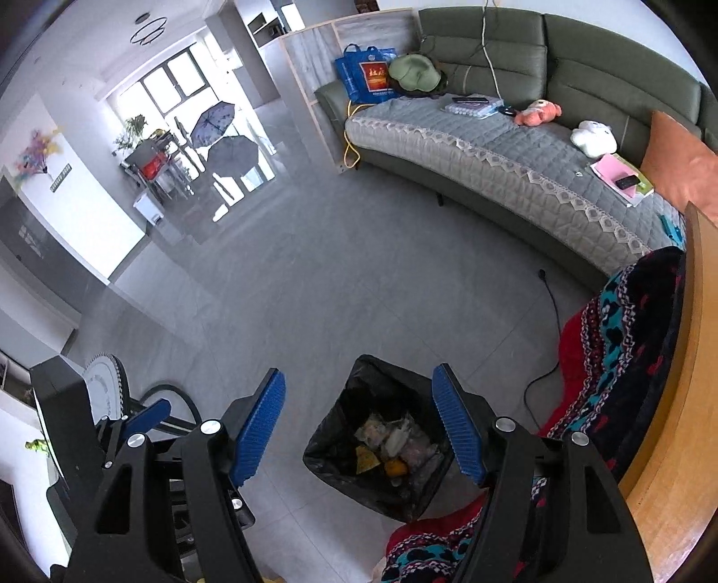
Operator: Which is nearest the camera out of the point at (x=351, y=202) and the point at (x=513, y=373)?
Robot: The point at (x=513, y=373).
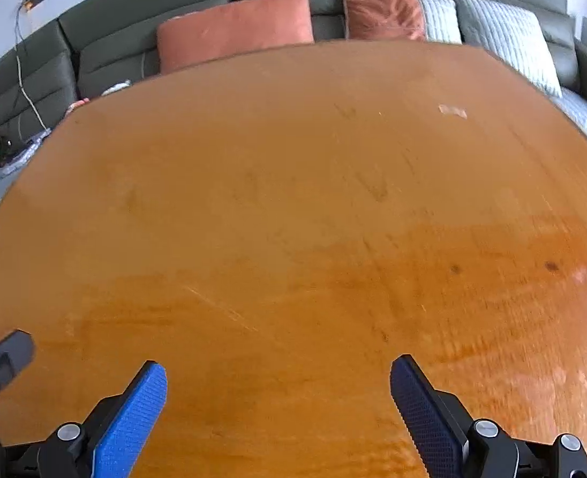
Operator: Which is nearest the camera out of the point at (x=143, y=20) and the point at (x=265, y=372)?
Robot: The point at (x=265, y=372).
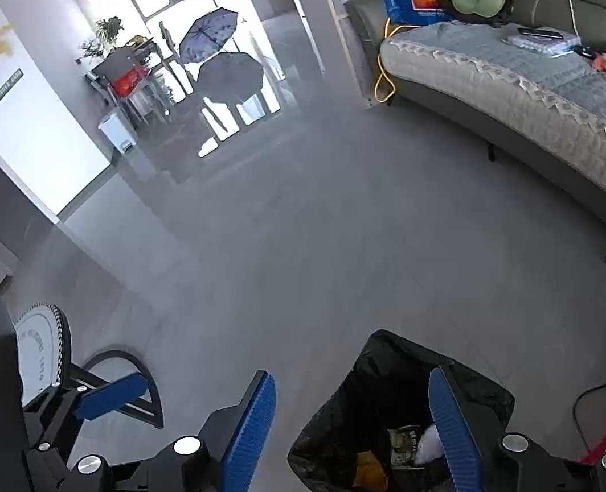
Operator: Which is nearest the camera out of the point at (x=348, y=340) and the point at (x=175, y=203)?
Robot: The point at (x=348, y=340).
